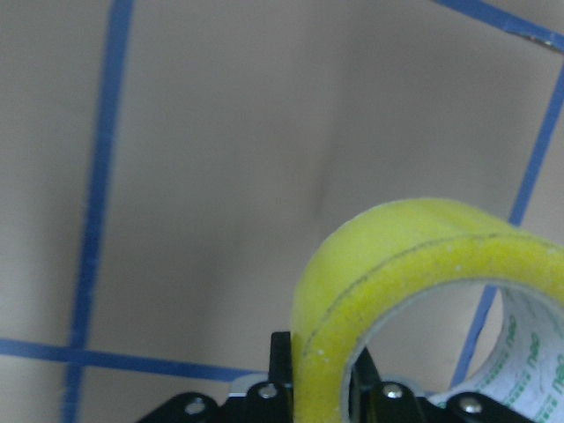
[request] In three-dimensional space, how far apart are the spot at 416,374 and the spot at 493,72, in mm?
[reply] 192 mm
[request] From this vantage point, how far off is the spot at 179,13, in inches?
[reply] 7.6 in
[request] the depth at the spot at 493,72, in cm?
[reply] 23.1 cm
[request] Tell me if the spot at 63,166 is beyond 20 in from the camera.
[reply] No
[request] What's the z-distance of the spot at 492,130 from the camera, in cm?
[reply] 23.9 cm
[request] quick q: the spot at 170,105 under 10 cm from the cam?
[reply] No
